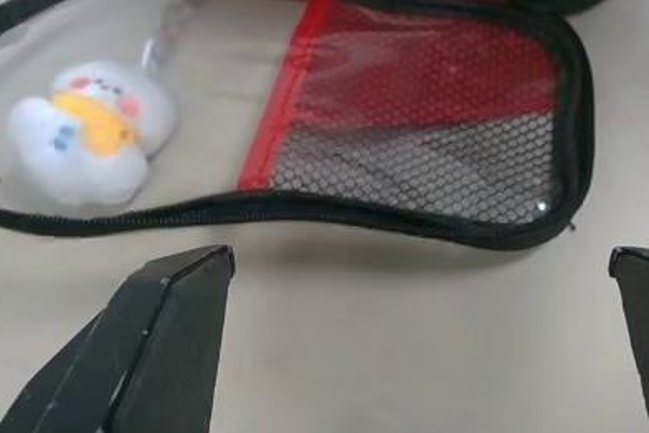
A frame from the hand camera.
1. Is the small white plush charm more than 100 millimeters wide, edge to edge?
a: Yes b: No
b
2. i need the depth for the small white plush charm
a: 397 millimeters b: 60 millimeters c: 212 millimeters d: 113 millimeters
c
